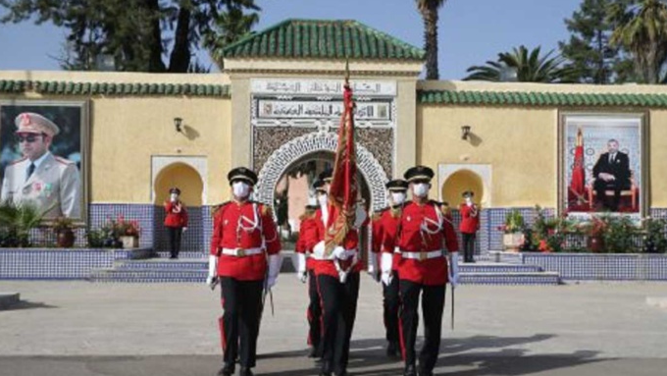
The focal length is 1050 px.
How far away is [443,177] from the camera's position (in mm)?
21958

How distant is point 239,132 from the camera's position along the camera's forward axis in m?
21.4

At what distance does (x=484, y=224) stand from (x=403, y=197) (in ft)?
42.8

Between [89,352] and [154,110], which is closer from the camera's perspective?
[89,352]

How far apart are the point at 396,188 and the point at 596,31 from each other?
151 ft

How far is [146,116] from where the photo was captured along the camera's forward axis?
21.6 m

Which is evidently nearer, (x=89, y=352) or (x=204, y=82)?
(x=89, y=352)

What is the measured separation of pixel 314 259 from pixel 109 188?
13.3 m

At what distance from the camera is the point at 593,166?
22073 millimetres

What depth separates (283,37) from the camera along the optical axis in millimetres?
22095

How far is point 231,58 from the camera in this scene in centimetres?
2130

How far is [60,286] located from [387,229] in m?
10.5

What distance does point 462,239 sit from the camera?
2119cm

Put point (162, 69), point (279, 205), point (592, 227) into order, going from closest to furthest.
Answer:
point (592, 227) → point (162, 69) → point (279, 205)

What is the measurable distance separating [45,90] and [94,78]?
1040 mm

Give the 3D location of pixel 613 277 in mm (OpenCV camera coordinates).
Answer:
(5366, 1710, 20180)

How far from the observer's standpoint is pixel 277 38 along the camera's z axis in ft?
72.2

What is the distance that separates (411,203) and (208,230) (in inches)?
517

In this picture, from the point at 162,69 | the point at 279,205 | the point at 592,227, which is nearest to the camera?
the point at 592,227

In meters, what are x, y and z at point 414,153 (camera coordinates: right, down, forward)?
(1.67, -0.71, 21.77)

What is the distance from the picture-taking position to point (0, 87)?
833 inches

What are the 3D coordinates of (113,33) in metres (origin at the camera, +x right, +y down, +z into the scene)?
(-6.80, -4.76, 32.52)

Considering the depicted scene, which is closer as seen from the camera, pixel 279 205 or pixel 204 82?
pixel 204 82
